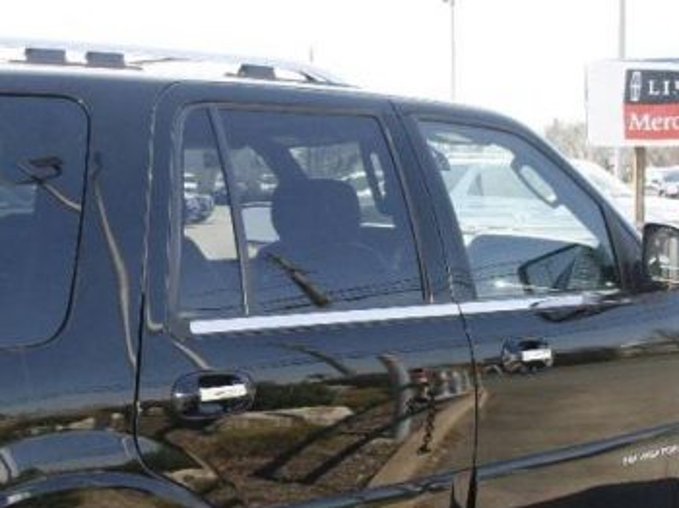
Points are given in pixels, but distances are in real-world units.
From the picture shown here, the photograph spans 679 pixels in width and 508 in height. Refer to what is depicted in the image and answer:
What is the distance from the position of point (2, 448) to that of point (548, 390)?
1.84 meters

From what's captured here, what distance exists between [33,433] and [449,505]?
1.38 m

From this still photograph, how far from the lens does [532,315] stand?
3.59 metres

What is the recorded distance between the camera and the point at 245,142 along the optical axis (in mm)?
3102

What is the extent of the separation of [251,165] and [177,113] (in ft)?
0.87

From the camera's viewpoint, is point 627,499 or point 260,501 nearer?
point 260,501

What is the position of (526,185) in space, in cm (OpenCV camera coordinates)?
(65, -24, 400)

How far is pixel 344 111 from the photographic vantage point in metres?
3.38

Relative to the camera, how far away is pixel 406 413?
10.4 ft

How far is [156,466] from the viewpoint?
8.61ft

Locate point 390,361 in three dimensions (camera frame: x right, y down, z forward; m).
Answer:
(0.14, 0.31, 3.13)

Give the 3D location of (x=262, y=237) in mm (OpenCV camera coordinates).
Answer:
(-213, -45, 3051)

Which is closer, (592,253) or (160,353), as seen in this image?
(160,353)

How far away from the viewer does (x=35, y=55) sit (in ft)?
9.65

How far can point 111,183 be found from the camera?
109 inches

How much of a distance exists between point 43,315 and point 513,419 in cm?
157

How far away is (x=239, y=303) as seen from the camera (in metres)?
2.92

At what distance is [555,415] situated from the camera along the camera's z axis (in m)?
3.60

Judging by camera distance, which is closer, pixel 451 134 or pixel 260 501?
pixel 260 501

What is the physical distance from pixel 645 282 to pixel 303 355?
1590mm

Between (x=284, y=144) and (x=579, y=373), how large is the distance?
4.17 ft
